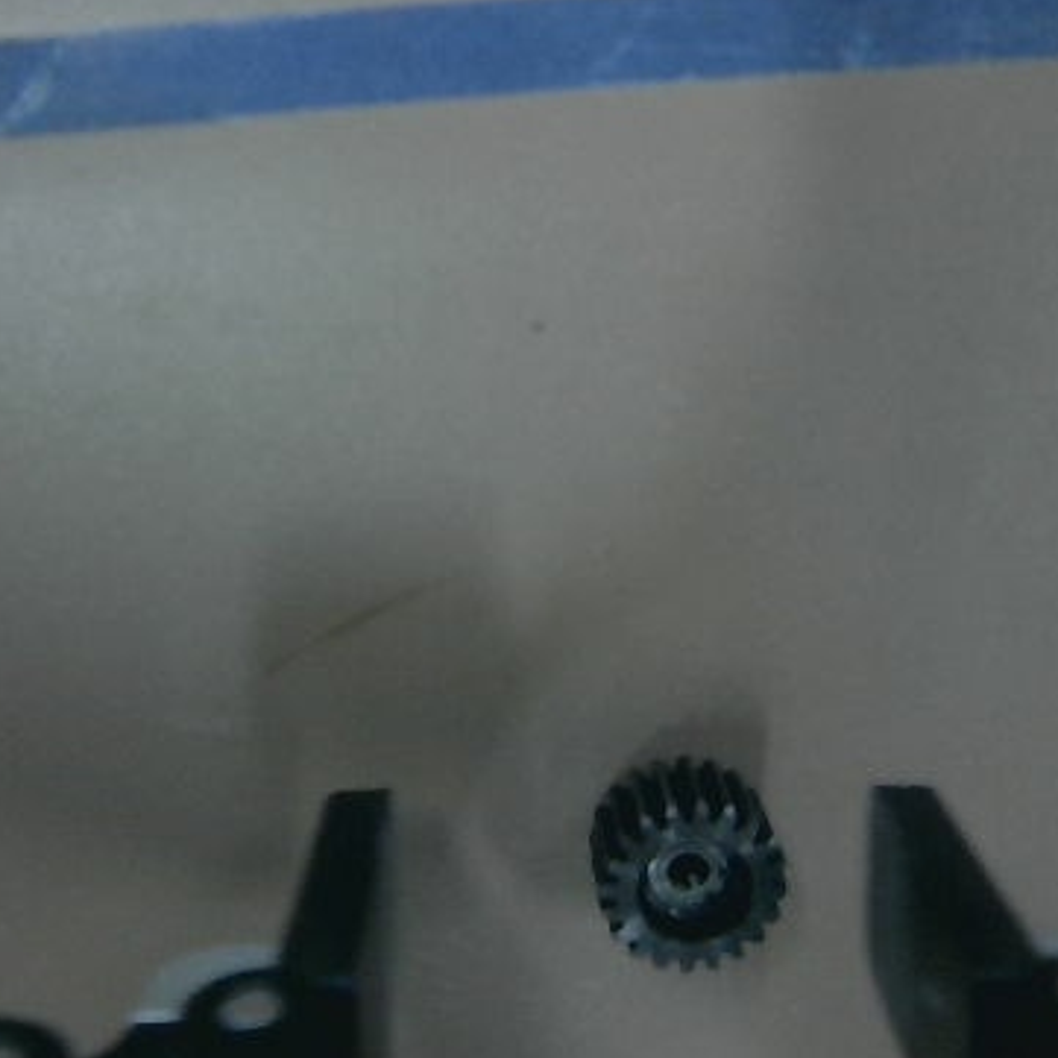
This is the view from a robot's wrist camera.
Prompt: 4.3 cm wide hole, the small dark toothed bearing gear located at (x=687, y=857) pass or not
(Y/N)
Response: Y

